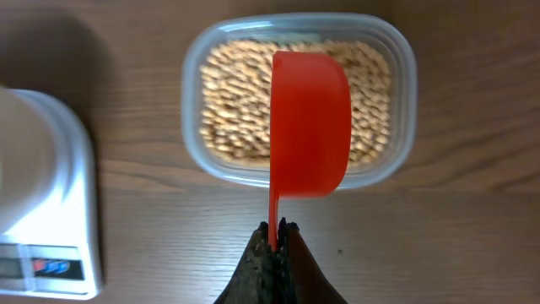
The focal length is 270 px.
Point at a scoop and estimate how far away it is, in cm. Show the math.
Pixel: (310, 102)
Edge pixels: (270, 151), (349, 152)
Size in the image = sqrt((349 - 270)^2 + (152 - 151)^2) = 79 px
True size: about 2.8 cm
Distance = focal length * true size / size in the image = 270 * 2.8 / 79 = 9.6 cm
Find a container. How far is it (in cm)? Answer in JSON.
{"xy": [305, 26], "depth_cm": 19.0}
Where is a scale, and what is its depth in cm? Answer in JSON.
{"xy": [49, 250], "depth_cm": 28.4}
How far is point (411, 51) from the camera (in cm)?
17.6
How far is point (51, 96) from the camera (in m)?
0.298
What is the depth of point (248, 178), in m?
0.200
